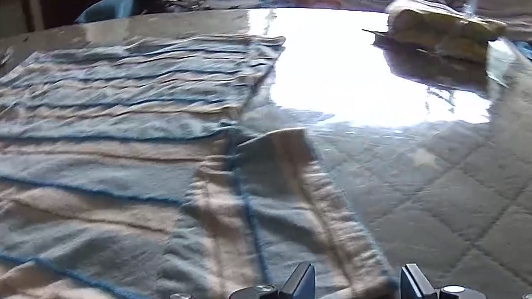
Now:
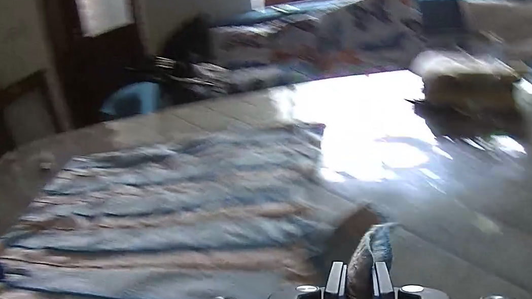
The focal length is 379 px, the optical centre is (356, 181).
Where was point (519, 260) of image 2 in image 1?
[453, 200]
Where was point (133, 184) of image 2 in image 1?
[79, 79]
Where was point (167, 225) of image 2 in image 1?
[99, 117]
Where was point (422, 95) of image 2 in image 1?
[386, 28]
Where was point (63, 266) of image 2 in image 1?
out of view
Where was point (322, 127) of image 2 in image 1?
[281, 40]
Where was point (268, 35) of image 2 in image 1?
out of view
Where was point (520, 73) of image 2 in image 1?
[496, 31]
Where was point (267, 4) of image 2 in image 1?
out of view
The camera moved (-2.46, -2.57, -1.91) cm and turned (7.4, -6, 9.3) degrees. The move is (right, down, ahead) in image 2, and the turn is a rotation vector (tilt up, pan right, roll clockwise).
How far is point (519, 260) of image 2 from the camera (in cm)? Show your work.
Same point in image 1: (453, 200)
Lens distortion: too large to triangulate
Estimated depth ≈ 24.6 cm
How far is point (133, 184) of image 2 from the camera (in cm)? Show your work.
Same point in image 1: (79, 79)
Lens distortion: too large to triangulate
Estimated depth ≈ 41.2 cm
